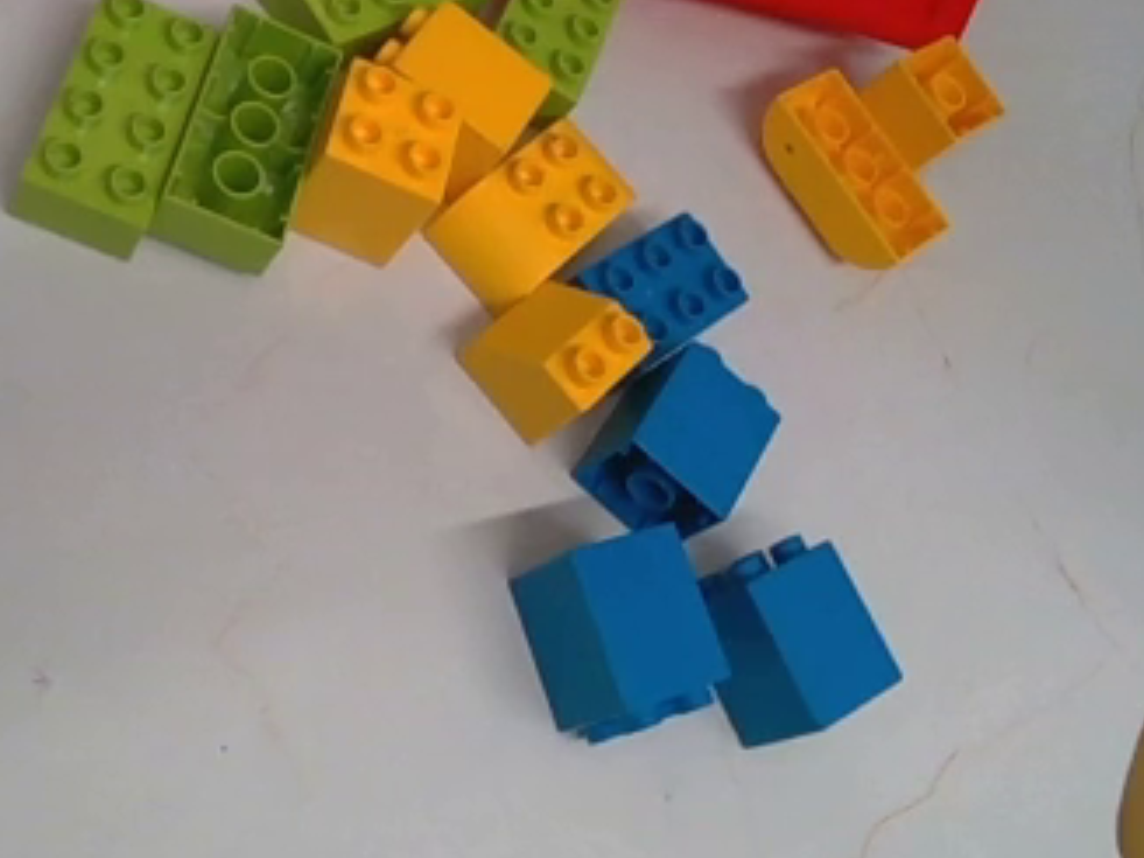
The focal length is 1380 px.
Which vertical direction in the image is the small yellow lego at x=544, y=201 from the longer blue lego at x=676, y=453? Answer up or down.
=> up
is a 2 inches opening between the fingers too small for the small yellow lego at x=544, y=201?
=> no
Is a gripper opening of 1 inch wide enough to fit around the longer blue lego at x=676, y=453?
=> no
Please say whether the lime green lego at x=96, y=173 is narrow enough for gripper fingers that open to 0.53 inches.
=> no
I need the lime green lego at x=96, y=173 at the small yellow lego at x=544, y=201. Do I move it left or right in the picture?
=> right
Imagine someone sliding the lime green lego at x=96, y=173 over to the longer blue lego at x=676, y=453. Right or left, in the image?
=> right
